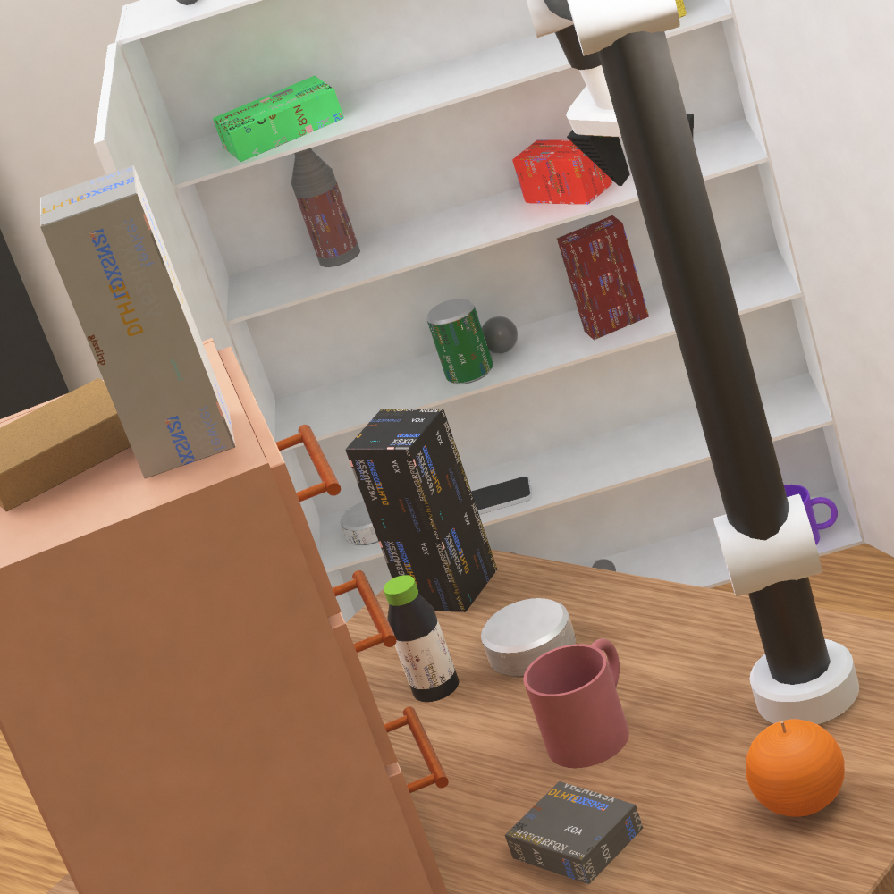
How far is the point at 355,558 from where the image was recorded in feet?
11.459

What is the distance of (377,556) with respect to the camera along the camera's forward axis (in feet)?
11.435

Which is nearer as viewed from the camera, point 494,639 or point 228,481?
point 228,481

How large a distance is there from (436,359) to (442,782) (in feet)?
5.476

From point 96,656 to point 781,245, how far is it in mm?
1950

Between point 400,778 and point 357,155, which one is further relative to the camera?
point 357,155

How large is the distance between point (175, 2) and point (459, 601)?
1279 millimetres

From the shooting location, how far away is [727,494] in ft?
6.054

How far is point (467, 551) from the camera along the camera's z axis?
2245 millimetres

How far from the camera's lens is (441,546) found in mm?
2208

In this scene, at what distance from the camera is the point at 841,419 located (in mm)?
3409

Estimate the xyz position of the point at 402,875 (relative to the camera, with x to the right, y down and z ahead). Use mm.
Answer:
(-35, 343, 1819)

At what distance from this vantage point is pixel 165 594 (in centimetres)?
166.7

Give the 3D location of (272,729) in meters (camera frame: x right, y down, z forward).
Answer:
(-0.133, 0.215, 1.735)

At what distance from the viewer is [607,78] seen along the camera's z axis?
1691 millimetres

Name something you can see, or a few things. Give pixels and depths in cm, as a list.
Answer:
- box (137, 321): 163.0 cm

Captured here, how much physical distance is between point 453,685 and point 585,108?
54.6 centimetres

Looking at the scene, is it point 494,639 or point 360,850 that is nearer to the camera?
point 360,850
